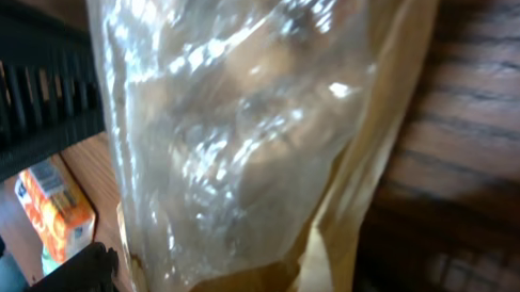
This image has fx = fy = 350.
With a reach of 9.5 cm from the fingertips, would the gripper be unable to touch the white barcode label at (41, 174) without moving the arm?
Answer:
yes
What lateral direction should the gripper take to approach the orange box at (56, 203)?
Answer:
left
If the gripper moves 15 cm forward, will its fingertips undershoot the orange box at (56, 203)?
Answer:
no
